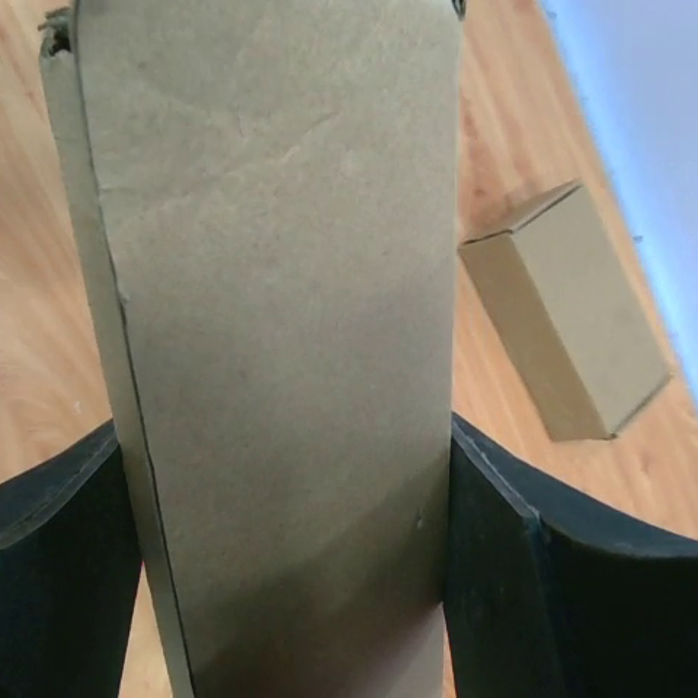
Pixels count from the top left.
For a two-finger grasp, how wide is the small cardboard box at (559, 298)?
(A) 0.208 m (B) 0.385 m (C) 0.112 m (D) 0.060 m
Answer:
C
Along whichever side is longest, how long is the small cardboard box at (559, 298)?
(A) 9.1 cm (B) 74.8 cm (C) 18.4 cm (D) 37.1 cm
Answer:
C
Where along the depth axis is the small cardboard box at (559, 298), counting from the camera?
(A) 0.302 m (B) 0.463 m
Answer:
B
